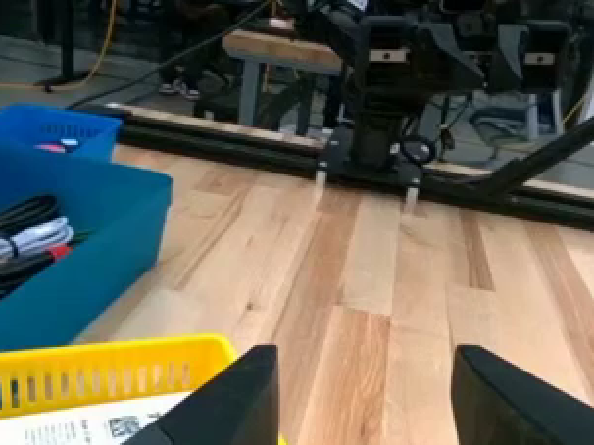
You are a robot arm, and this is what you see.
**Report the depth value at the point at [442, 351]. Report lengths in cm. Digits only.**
43.6

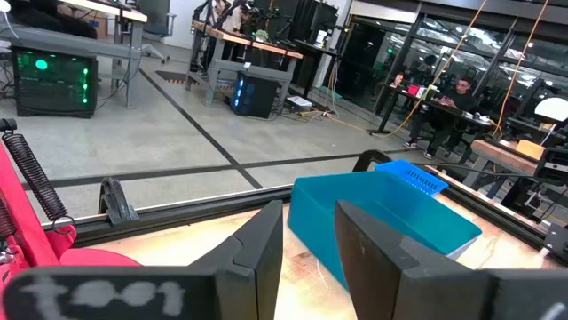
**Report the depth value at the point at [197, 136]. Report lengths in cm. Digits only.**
249.2

